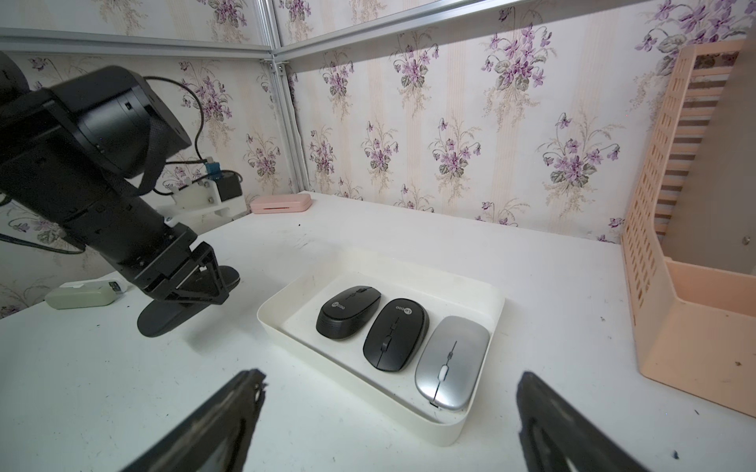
**Is the separation between the slim black mouse at [397, 333] and the tool tip below 10 cm? (yes/no)**
No

**Is the separation between the tall peach lattice file organiser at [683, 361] and the tool tip below 50 cm? (yes/no)**
Yes

**Is the separation between the shallow white tray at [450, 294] and the tool tip below 21 cm? (yes/no)**
No

**Is the separation between the silver mouse at [450, 362] and the tool tip below 13 cm? (yes/no)**
No

